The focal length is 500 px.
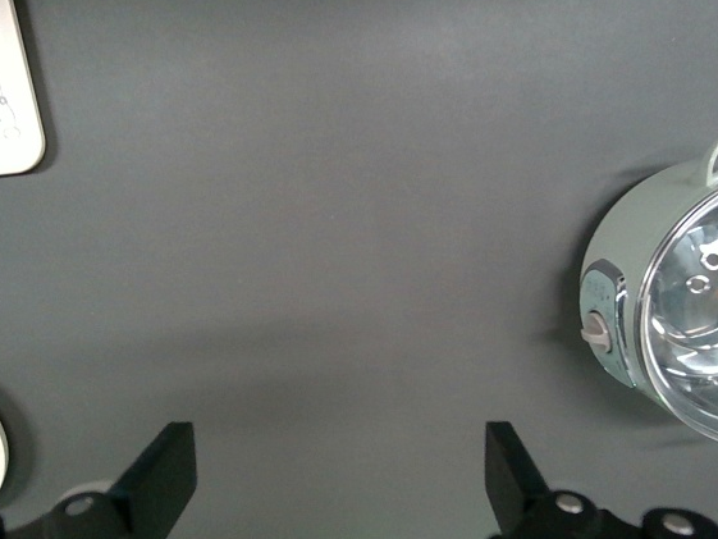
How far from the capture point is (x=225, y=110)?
51.3 centimetres

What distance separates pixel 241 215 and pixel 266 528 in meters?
0.39

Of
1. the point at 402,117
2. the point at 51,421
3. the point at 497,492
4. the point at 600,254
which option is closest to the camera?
the point at 497,492

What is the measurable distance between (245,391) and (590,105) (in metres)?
0.49

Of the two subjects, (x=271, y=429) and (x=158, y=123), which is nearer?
(x=158, y=123)

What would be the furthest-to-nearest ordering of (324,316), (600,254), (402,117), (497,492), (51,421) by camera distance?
(51,421) → (324,316) → (402,117) → (600,254) → (497,492)

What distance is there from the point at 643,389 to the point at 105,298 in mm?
564

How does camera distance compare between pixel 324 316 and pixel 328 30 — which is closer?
pixel 328 30

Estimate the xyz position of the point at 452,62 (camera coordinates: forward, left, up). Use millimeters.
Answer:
(495, -94, 209)

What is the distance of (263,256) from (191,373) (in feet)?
0.54

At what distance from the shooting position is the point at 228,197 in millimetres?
533

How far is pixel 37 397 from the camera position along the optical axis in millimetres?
593

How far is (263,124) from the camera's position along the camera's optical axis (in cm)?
51.5

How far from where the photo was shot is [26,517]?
632 mm

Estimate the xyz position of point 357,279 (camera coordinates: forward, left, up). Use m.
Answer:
(0.547, 0.001, -0.011)

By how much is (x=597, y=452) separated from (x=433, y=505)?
0.674 ft

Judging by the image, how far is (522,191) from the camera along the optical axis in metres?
0.52

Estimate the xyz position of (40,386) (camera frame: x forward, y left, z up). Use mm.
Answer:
(590, 380, -139)

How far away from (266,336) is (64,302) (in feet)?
0.77

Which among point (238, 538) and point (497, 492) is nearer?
point (497, 492)

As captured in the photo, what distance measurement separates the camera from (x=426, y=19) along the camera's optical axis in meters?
0.49

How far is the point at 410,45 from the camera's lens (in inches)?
19.40

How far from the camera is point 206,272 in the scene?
1.809 ft
